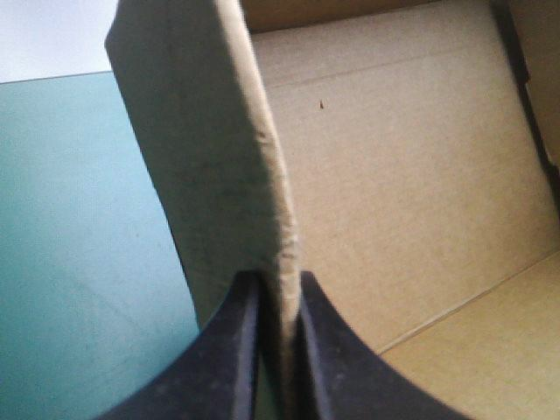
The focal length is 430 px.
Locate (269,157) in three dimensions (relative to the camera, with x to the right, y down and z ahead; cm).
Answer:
(-0.2, -0.7, 10.1)

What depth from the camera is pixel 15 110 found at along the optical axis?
442mm

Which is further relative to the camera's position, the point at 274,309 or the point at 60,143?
the point at 60,143

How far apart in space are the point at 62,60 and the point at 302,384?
51.7 centimetres

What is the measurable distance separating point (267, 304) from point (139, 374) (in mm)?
271

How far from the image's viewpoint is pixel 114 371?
12.87 inches

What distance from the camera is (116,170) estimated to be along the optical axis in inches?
16.83

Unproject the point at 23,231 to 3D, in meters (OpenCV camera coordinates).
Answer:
(-0.215, 0.036, 0.371)

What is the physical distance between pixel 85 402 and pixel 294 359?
282 millimetres

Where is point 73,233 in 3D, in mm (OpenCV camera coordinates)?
(-177, 39, 381)

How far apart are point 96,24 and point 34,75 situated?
0.118 m

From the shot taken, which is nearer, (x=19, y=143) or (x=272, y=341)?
(x=272, y=341)

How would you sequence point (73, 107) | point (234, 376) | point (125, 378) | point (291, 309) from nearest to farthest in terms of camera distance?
point (234, 376) < point (291, 309) < point (125, 378) < point (73, 107)

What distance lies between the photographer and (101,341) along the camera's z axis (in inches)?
13.25

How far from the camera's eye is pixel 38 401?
1.005 ft

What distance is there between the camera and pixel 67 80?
1.577ft

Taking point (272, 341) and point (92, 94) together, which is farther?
point (92, 94)

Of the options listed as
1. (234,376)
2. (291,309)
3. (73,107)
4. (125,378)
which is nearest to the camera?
(234,376)

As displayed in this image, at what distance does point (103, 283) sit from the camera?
1.187 ft

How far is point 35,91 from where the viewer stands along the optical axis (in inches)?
18.22

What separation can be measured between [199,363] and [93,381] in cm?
29.7

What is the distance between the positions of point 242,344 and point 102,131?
42.0 cm

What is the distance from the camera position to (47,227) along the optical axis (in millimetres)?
378
